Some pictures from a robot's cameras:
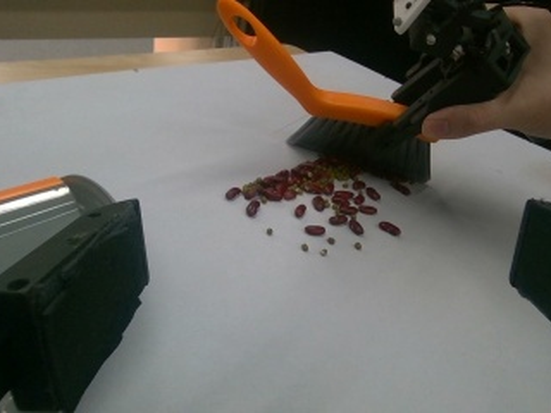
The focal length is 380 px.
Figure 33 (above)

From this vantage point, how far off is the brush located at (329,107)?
approx. 0.310 meters

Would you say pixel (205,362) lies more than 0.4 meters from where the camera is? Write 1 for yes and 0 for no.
0

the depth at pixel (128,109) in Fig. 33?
approx. 0.365 meters

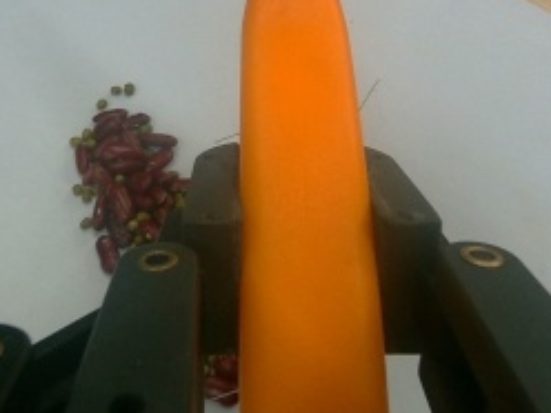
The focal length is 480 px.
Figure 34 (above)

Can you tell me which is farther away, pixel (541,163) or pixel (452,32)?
pixel (452,32)

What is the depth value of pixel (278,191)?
approx. 0.083 meters

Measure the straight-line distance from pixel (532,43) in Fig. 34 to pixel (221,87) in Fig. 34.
approx. 0.174 meters

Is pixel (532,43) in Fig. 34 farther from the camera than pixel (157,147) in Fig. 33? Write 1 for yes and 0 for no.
0

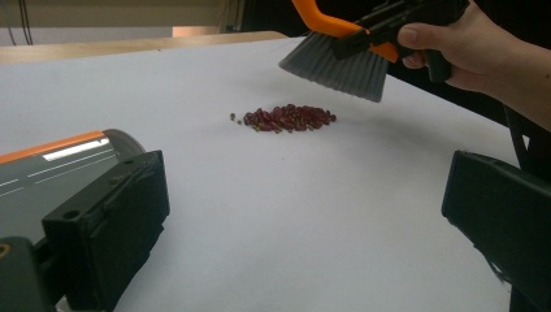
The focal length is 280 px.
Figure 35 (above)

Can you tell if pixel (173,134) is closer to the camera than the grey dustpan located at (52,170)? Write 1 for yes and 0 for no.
0

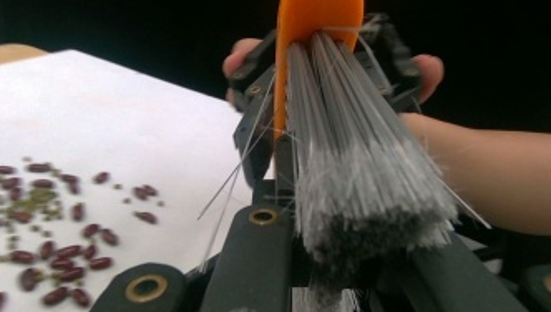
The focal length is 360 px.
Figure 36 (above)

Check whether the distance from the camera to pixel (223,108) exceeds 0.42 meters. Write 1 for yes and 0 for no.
1

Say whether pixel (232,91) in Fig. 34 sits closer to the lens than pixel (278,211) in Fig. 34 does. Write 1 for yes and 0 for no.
0

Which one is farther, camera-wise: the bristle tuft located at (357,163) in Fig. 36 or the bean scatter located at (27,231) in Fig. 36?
the bean scatter

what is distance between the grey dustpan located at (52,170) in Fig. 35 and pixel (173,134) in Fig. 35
approx. 0.101 meters

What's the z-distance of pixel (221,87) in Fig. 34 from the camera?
approx. 0.228 meters

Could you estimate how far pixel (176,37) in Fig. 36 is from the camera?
approx. 1.043 meters

